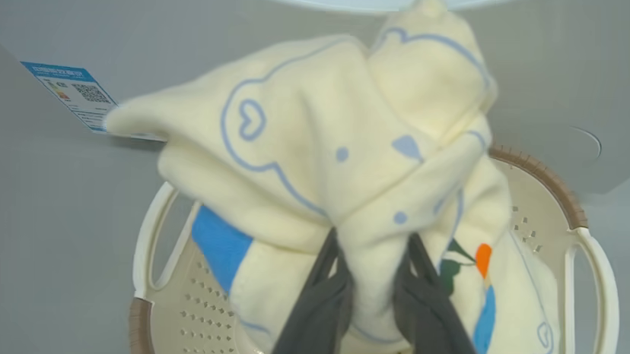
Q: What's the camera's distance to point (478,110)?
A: 3.5 inches
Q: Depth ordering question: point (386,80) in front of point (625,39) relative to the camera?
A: Yes
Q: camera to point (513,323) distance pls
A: 4.7 inches
